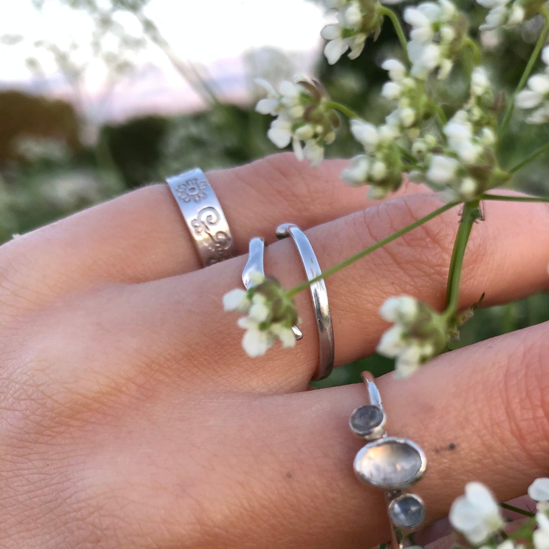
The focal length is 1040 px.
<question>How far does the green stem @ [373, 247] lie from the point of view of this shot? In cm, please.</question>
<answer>9.7</answer>
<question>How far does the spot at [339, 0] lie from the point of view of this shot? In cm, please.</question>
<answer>10.8</answer>
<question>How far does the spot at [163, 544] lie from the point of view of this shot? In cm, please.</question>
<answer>12.7</answer>
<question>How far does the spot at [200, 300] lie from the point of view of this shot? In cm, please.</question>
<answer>14.1</answer>
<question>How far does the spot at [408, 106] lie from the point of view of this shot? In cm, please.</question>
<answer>10.3</answer>
